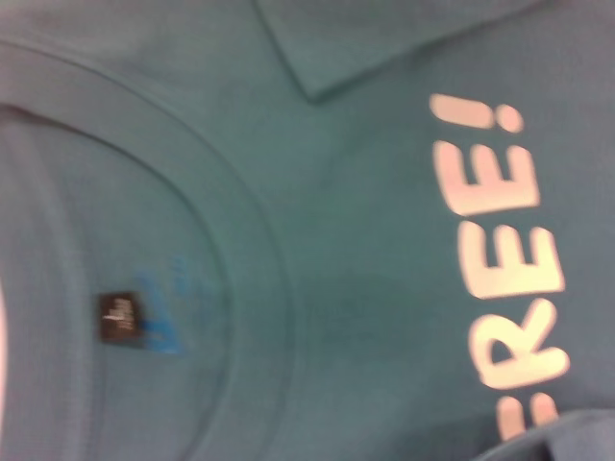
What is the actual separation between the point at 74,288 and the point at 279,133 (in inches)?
4.06

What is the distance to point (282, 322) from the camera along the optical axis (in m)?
0.232

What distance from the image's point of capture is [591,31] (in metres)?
0.337

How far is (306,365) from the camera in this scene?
0.231 meters

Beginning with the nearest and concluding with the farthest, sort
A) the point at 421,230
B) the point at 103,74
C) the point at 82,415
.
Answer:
the point at 82,415, the point at 103,74, the point at 421,230

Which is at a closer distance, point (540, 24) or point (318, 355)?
point (318, 355)

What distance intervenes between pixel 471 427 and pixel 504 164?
127 mm

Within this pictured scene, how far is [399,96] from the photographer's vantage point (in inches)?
10.91

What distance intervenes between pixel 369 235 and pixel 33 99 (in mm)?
143

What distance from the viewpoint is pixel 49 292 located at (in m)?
0.205

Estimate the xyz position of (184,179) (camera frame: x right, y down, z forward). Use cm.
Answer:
(-5.1, -2.1, 23.1)

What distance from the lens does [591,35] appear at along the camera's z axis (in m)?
0.336

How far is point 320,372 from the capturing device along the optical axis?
0.233 meters

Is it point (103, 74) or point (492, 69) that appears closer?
point (103, 74)

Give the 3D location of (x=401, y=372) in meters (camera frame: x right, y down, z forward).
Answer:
(0.037, 0.059, 0.245)

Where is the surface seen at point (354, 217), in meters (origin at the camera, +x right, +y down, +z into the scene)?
(0.018, -0.007, 0.254)

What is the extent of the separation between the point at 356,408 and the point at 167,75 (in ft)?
0.508

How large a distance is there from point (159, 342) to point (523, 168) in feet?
0.640

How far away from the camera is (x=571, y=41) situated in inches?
12.94

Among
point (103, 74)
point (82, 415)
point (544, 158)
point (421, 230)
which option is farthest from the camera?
point (544, 158)

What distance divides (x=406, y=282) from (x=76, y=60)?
16.2cm

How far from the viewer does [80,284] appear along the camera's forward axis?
0.685 ft

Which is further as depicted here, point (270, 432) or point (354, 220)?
point (354, 220)
